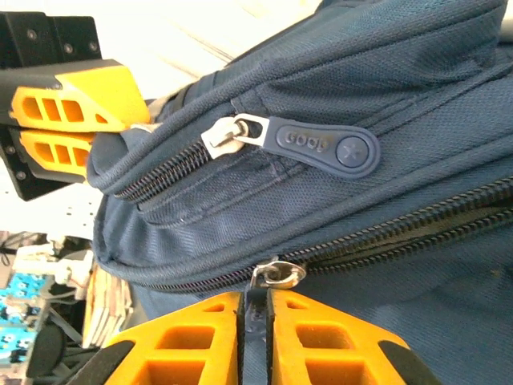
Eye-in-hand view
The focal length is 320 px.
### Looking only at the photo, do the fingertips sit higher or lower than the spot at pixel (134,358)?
higher

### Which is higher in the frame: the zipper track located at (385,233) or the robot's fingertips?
the zipper track located at (385,233)

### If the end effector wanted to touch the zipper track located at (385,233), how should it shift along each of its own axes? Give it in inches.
right by 1.6 inches; up by 0.6 inches; forward by 0.6 inches

